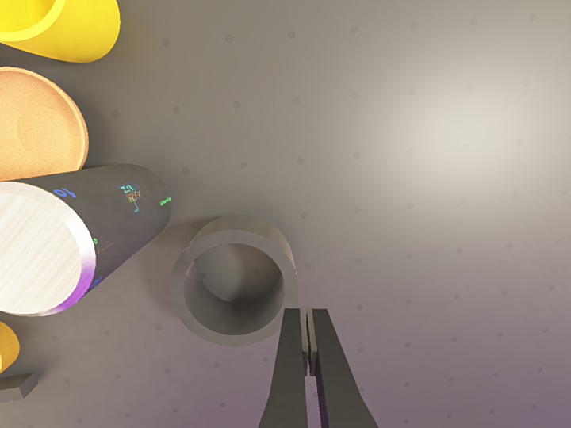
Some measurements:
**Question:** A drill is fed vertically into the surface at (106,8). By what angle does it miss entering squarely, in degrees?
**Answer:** 85

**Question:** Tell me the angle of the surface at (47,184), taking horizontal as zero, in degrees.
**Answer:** 90

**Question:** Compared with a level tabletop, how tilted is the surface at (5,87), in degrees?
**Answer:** 48

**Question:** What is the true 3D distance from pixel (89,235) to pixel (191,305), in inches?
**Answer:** 5

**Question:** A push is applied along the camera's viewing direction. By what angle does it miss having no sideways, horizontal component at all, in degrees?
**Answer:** 14

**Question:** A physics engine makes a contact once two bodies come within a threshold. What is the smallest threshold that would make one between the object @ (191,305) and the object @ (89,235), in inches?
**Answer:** 1

